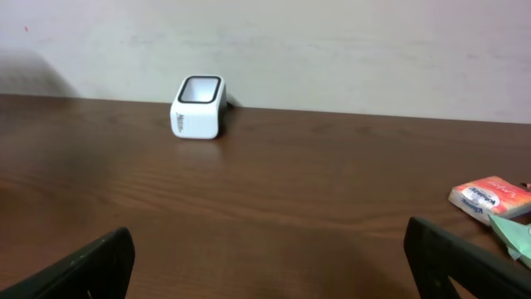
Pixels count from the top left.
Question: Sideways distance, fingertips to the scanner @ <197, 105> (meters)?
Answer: Left 0.119 metres

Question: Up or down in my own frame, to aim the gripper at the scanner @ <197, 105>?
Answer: Down

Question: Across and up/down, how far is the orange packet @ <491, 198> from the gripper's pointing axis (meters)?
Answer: Right 0.284 metres, down 0.123 metres

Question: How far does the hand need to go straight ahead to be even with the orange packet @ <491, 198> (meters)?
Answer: ~0.207 metres

